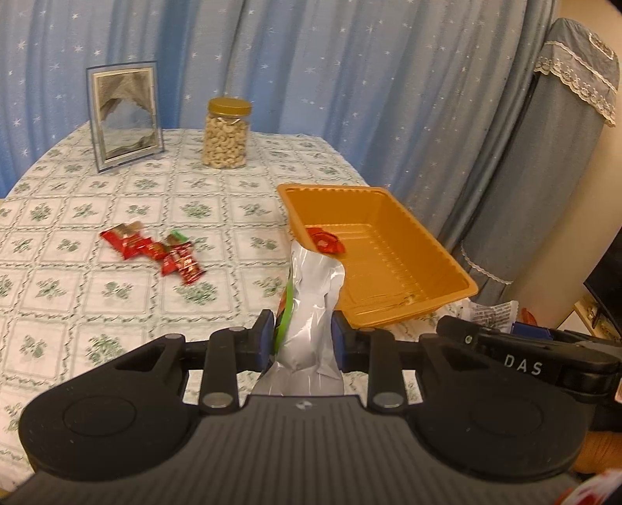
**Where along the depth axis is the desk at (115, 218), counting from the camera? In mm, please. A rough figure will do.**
386 mm

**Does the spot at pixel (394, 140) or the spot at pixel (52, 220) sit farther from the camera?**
the spot at pixel (394, 140)

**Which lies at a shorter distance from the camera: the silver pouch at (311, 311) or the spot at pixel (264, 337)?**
the spot at pixel (264, 337)

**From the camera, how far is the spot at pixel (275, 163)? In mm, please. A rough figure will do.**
648 mm

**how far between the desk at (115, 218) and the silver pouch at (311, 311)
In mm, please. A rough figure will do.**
399 mm

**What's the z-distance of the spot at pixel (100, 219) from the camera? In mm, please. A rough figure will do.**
372 mm

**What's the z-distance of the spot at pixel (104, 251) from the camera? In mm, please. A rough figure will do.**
330 mm

